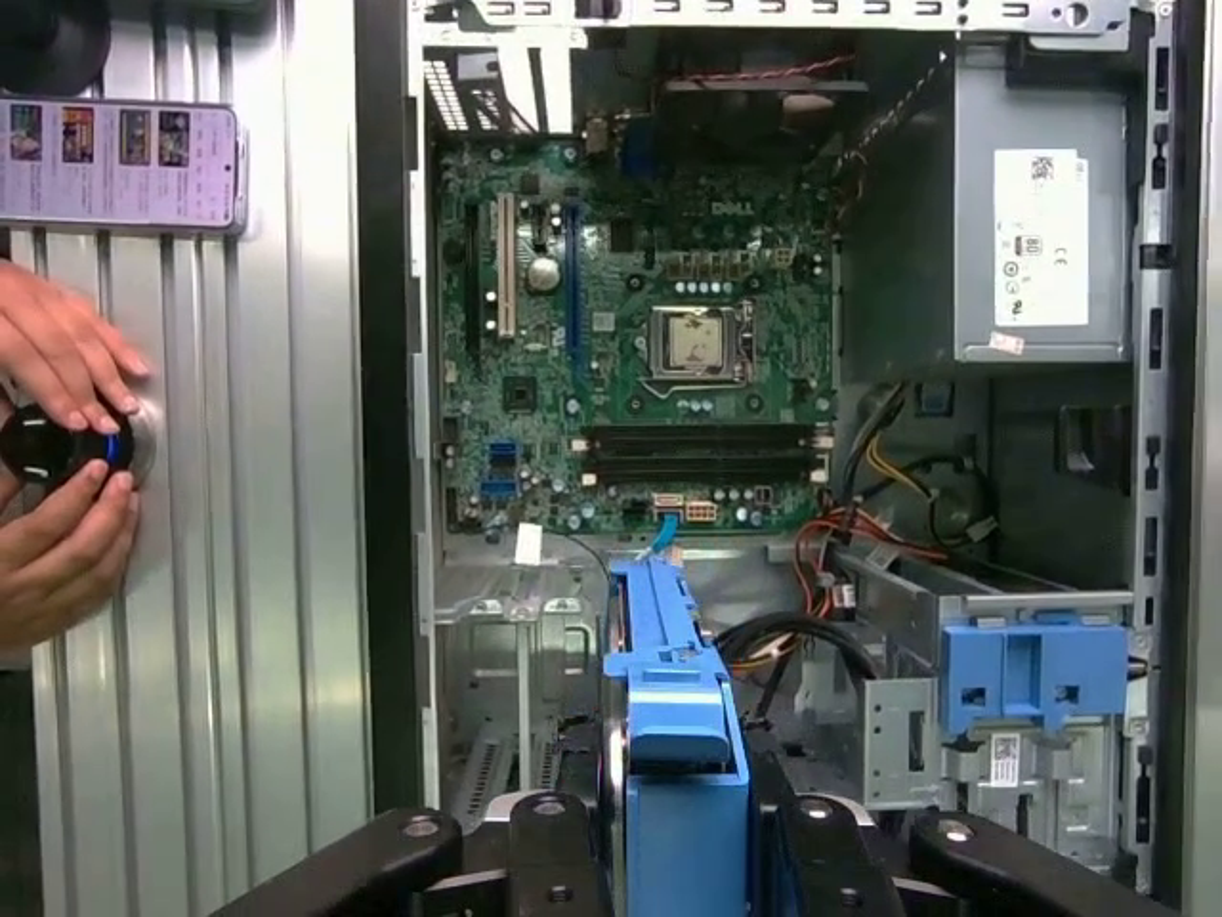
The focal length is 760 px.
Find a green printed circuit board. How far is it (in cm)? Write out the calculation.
Location: (638, 329)
Opposite edges: (635, 178), (635, 533)
Apparent size = 533 - 178 = 355 px
Actual size ≈ 22.0 cm
Distance = focal length × actual size / apparent size = 760 × 22.0 / 355 = 47.1 cm
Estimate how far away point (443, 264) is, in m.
0.46
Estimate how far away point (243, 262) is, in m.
0.47
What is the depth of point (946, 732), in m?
0.34
